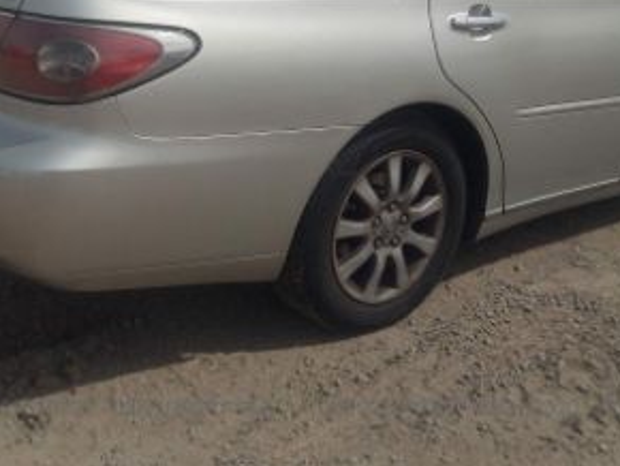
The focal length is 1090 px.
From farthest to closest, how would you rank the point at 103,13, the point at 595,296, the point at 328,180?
the point at 595,296 > the point at 328,180 > the point at 103,13

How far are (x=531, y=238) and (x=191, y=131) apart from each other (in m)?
2.01

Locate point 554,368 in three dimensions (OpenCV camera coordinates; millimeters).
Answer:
(747, 412, 3368)

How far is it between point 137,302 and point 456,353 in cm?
105

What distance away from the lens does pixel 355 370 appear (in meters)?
3.29

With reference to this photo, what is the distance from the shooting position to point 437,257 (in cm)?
360

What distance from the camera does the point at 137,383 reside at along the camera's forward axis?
10.3 ft

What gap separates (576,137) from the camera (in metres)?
3.85

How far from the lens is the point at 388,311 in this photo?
3.51 meters

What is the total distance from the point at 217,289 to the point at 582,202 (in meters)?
1.43

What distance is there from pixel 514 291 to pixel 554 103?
0.68 m

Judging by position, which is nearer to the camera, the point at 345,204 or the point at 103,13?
the point at 103,13

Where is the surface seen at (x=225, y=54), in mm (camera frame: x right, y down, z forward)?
(-219, -463, 2799)

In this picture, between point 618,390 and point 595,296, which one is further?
point 595,296

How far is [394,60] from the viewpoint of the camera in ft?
10.4

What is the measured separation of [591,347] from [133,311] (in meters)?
1.47

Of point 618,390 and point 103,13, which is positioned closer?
point 103,13

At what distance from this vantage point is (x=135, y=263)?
9.45 feet

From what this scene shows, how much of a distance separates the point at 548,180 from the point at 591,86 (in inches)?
14.3

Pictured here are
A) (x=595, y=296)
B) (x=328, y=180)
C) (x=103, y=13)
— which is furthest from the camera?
(x=595, y=296)

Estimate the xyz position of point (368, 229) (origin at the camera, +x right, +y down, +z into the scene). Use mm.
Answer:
(180, -11, 3342)

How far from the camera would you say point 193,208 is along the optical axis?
2.87 metres

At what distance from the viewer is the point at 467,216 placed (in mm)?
3732
